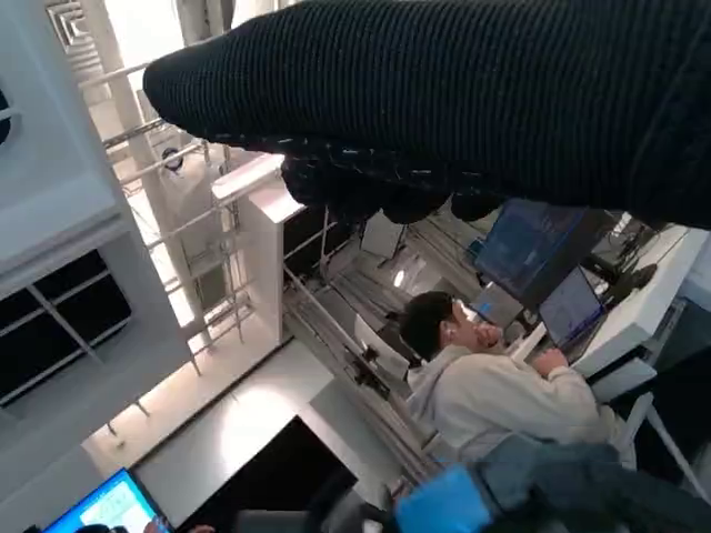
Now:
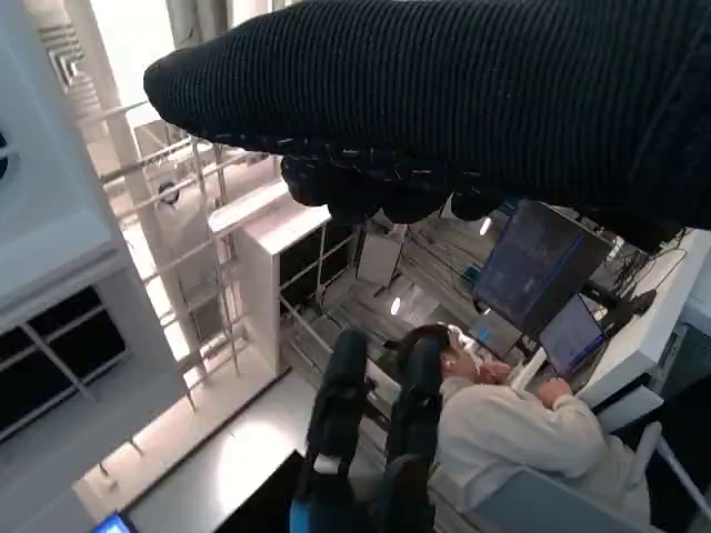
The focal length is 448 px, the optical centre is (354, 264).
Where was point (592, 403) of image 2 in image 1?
[586, 374]
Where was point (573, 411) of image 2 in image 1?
[568, 382]
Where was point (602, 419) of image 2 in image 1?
[596, 389]
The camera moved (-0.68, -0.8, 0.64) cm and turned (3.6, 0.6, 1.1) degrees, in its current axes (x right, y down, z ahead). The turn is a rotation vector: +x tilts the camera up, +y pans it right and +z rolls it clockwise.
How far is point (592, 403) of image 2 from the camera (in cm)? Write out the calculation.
Same point in image 1: (586, 374)
Lens distortion: small
Corrected for the turn = (586, 374) rotated by (-3.6, -0.6, -1.1) degrees = (586, 399)
Disparity in x = 586 − 592 = -6 px, too small to triangulate
Depth by eye ≈ 101.6 cm
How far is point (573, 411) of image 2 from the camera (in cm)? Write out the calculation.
Same point in image 1: (568, 382)
Lens distortion: small
Corrected for the turn = (568, 382) rotated by (-3.6, -0.6, -1.1) degrees = (569, 408)
Disparity in x = 569 − 573 = -4 px, too small to triangulate
Depth by eye ≈ 99.7 cm
